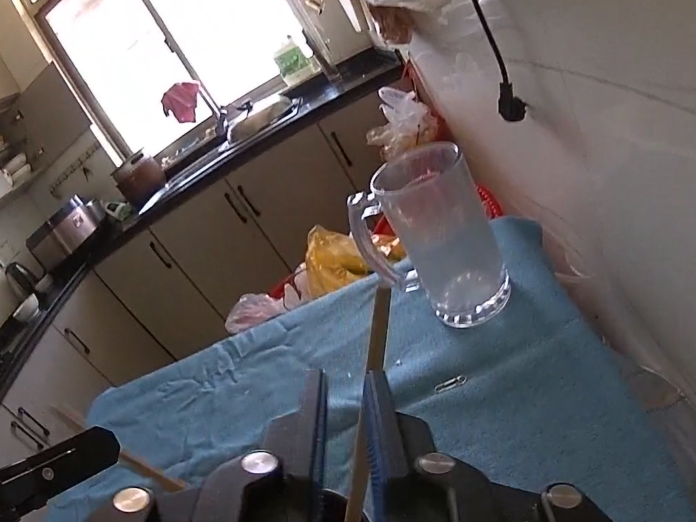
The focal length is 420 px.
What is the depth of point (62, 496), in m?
0.439
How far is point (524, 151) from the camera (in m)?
0.578
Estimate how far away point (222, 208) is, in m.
1.421
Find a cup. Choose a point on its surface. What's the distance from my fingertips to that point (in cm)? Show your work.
Where the fingertips would meet: at (342, 389), depth ~ 12.9 cm
Cup: at (424, 192), depth ~ 30.4 cm
Ahead = object depth - fingertip depth = 30.4 - 12.9 = 17.5 cm
Right of the fingertips ~ 6.2 cm
Down from the fingertips ~ -9.8 cm
Distance = sqrt(ahead**2 + right**2 + down**2) = sqrt(17.5**2 + 6.2**2 + (-9.8)**2) = 21.0 cm
